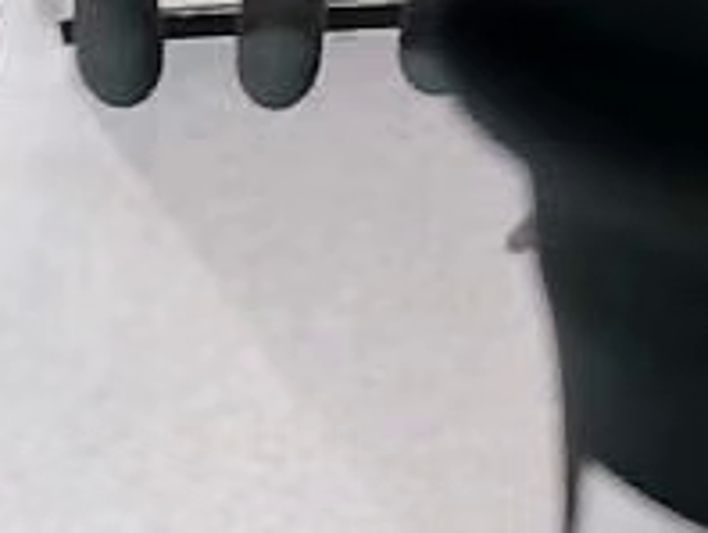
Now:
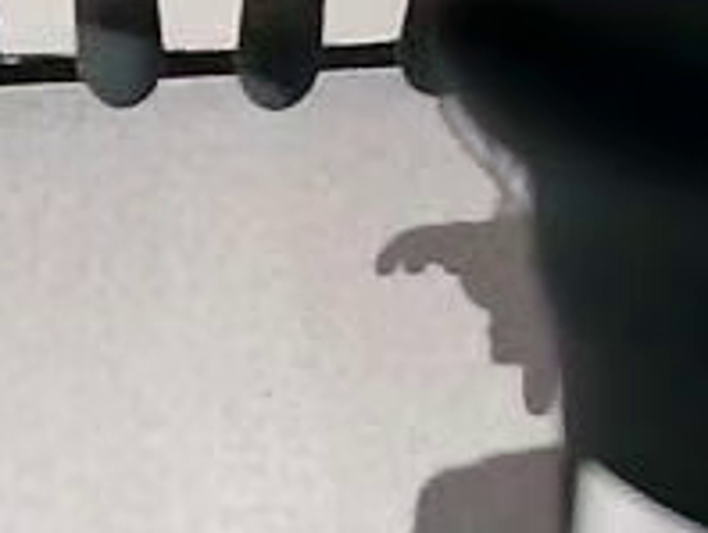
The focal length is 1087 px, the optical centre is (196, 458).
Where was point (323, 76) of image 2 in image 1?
out of view
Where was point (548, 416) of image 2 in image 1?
out of view
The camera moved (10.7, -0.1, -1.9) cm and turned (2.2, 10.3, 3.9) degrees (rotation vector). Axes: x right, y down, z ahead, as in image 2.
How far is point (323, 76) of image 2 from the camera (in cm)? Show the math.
Match in image 1: out of view, so can't triangulate
Depth by eye ≈ 70.0 cm
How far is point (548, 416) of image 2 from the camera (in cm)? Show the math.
Match in image 1: out of view, so can't triangulate
Depth by eye ≈ 63.6 cm
